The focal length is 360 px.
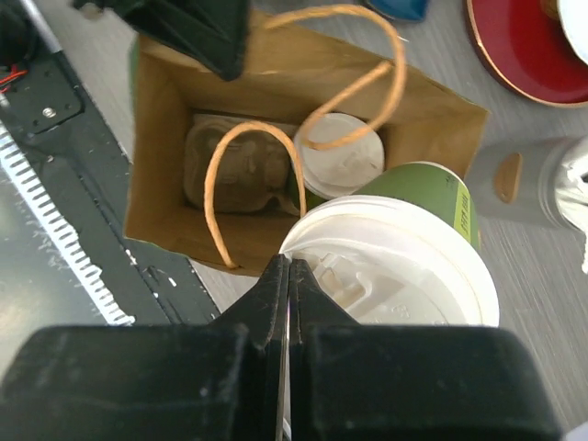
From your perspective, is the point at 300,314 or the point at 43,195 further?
the point at 43,195

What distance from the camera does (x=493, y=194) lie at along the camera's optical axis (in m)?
0.435

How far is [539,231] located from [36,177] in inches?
26.69

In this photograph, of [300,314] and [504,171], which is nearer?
[300,314]

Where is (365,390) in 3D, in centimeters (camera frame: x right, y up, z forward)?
(0.6, -1.5, 3.1)

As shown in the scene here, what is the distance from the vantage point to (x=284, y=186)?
432 mm

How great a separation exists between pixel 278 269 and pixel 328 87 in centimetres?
17.6

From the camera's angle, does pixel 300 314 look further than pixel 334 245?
No

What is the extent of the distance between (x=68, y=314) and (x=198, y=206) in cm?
22.4

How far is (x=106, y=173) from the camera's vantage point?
0.434m

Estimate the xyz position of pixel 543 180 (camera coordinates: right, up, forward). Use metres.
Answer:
(0.250, 0.040, 0.359)

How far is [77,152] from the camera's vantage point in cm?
42.6

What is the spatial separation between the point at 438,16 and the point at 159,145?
39.2 centimetres

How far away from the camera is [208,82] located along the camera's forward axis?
27.8 cm

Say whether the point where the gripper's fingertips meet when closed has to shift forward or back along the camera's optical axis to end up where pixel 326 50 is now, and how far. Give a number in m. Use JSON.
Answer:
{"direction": "forward", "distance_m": 0.064}

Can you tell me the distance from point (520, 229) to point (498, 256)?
0.168 ft

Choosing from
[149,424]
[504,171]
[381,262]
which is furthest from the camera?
[504,171]

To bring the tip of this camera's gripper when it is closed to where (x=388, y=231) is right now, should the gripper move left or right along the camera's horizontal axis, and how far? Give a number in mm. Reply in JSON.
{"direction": "right", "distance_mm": 38}

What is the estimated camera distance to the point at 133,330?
1.33 inches

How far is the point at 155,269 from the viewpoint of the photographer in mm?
458

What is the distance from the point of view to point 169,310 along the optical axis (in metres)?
0.468

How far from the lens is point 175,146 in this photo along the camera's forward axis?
360mm

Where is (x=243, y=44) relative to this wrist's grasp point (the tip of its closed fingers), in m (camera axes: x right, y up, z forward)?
(-0.025, 0.114, 0.047)

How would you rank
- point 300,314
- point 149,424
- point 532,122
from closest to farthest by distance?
point 149,424 < point 300,314 < point 532,122

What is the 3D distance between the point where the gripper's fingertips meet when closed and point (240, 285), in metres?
0.341

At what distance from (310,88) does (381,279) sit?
0.561 feet

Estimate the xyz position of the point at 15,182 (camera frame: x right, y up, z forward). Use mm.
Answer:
(-332, 45, 421)
